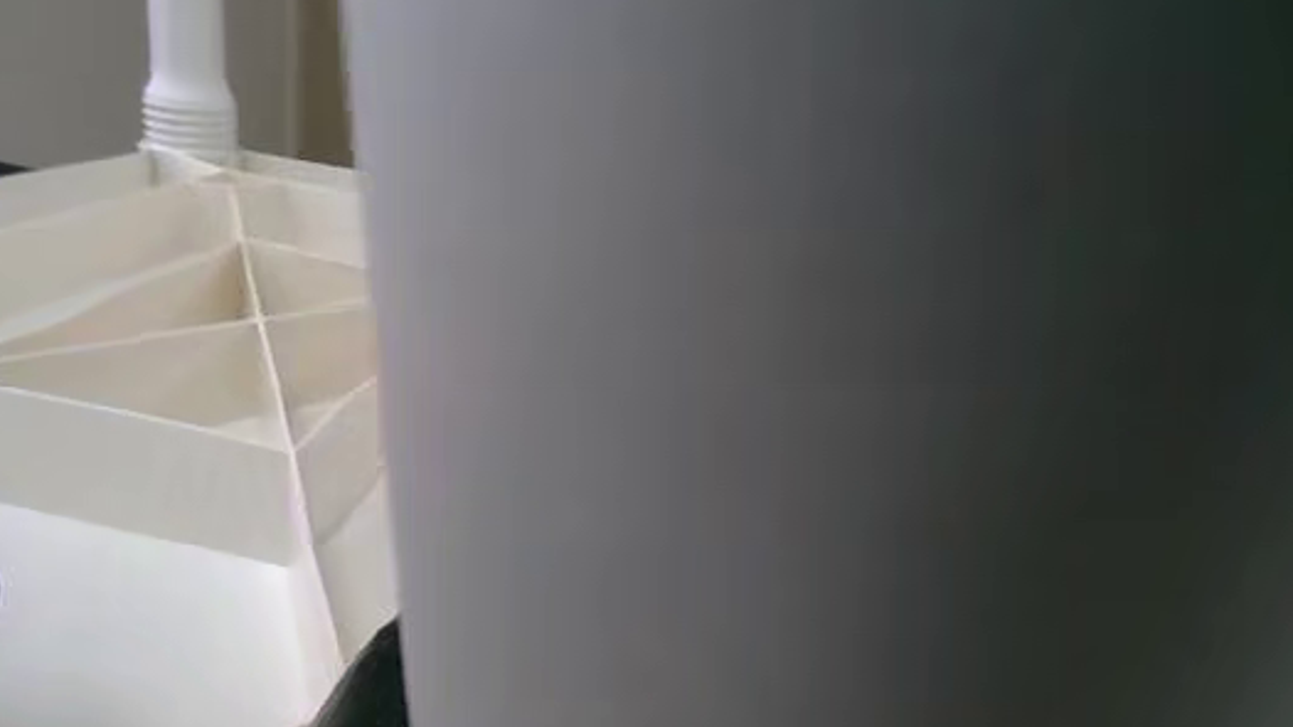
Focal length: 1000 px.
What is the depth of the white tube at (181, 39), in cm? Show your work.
Real size ≈ 3.8 cm
Edges: (151, 39), (225, 39)
Size in pixels = 225 − 151 = 74 px
Depth = focal length × real size / size in pixels = 1000 × 3.8 / 74 = 51.4 cm
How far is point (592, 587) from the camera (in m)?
0.055
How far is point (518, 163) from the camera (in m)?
0.050
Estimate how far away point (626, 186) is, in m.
0.048
